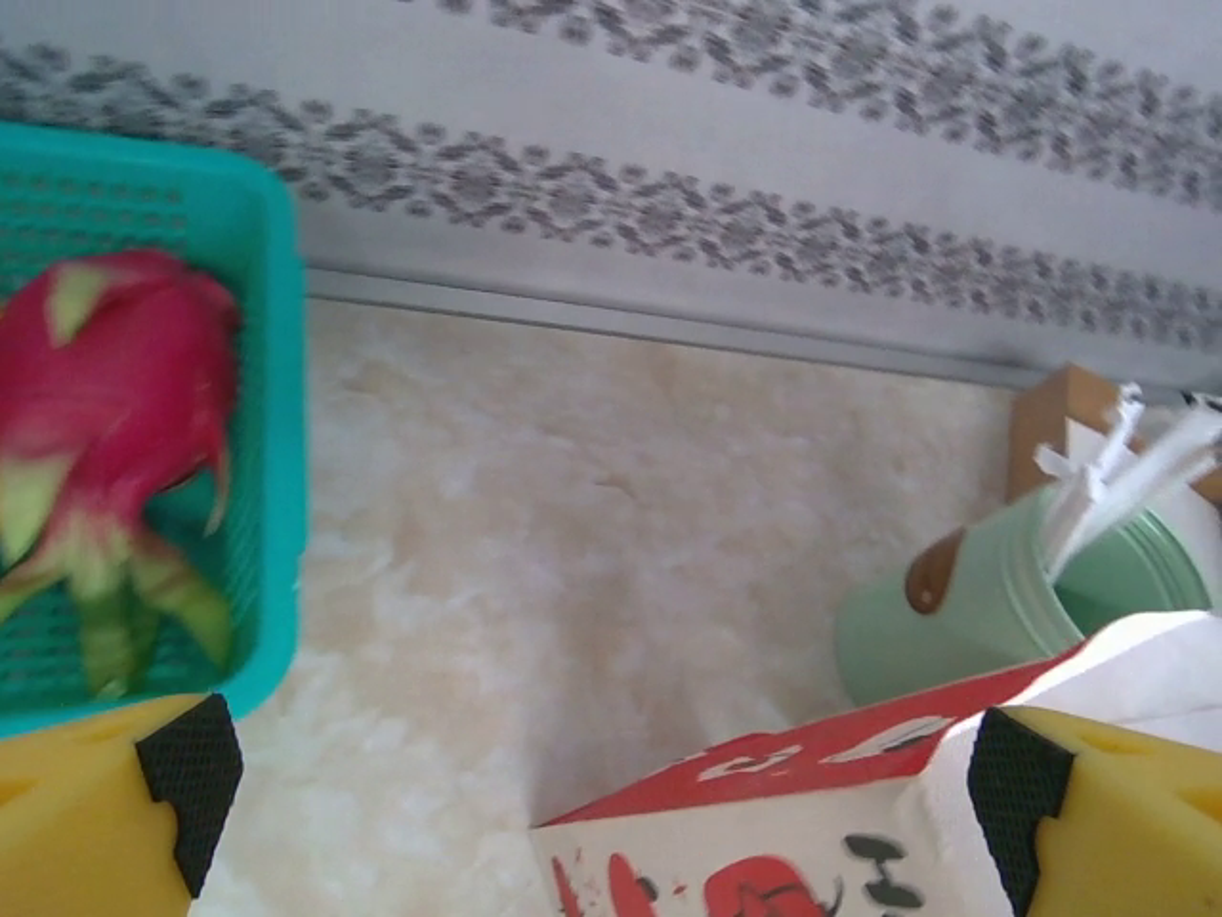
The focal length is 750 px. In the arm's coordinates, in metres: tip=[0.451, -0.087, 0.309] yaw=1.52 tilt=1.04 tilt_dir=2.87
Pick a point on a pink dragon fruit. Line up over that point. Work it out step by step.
Pink dragon fruit: at (115, 402)
Where the gripper would land: (371, 864)
Offset right in the picture ≈ -0.132 m
Offset up in the picture ≈ 0.152 m
Picture right, in the arm's axes = (cos(yaw), sin(yaw)) = (cos(1.52), sin(1.52)) = (0.051, 0.999)
Picture up, in the arm's axes = (-sin(yaw), cos(yaw)) = (-0.999, 0.051)
Move = offset right × picture right + offset up × picture up = -0.132 × (0.051, 0.999) + 0.152 × (-0.999, 0.051) = (-0.159, -0.124) m
Target = tip + move = (0.451, -0.087) + (-0.159, -0.124) = (0.292, -0.211) m
Distance to move = √((-0.159)² + (-0.124)²) = 0.202 m
Already lined up (within 0.02 m)? 0.202 ≥ 0.02, so no
